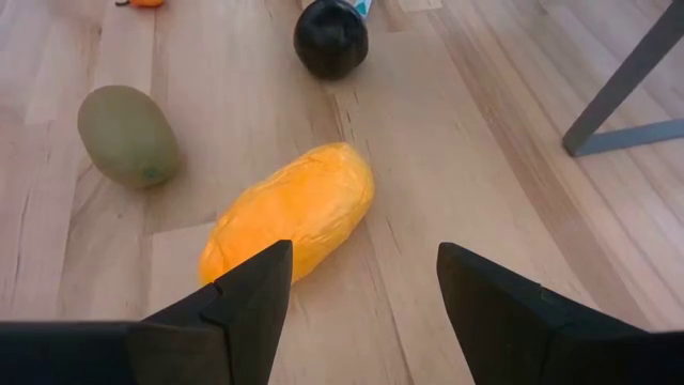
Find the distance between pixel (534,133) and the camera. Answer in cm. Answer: 25.8 cm
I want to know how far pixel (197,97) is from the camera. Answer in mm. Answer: 272 mm
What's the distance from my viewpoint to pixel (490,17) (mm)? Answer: 326 mm
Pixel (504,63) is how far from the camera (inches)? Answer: 11.6 in
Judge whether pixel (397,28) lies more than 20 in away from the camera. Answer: nope
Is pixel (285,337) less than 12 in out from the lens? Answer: yep
